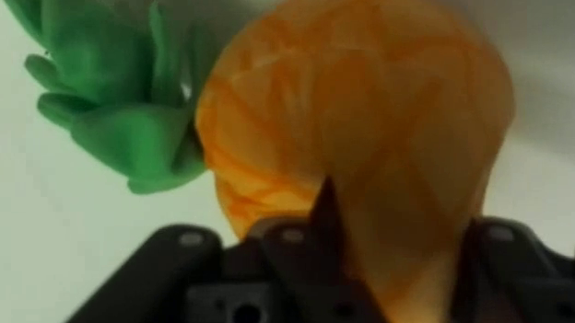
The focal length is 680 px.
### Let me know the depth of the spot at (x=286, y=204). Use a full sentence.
Seen from the camera, the spot at (x=286, y=204) lies at a depth of 150 millimeters.

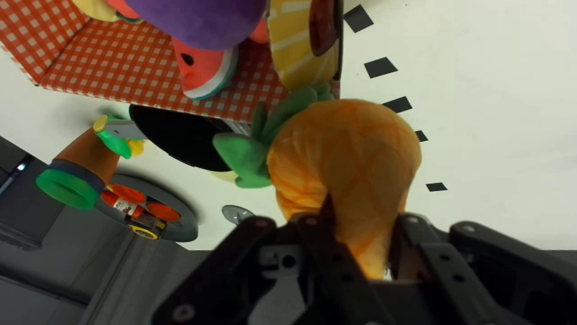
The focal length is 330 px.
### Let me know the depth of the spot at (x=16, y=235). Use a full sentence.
Seen from the camera, the spot at (x=16, y=235) lies at a depth of 1940 millimeters.

